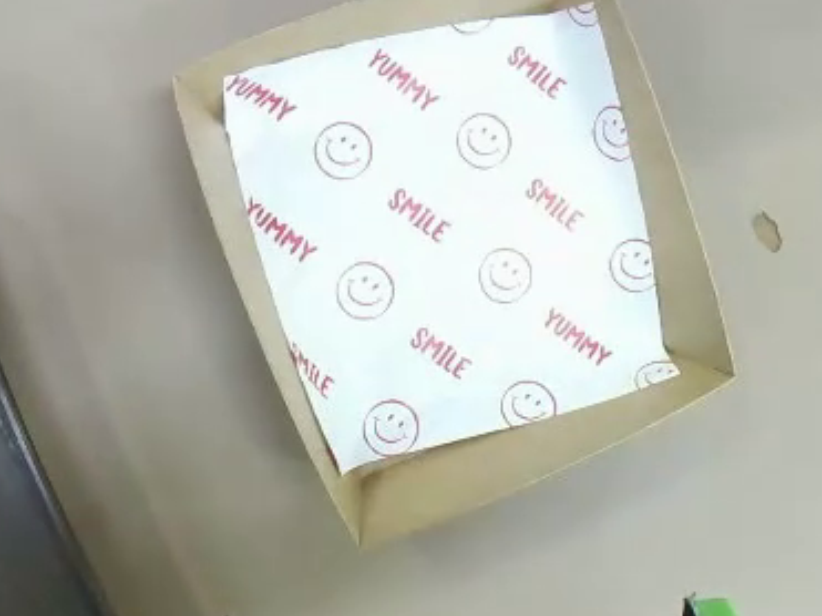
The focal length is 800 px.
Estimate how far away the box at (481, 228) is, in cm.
24.3
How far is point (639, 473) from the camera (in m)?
0.280
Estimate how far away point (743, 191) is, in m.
0.281
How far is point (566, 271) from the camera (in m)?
0.259
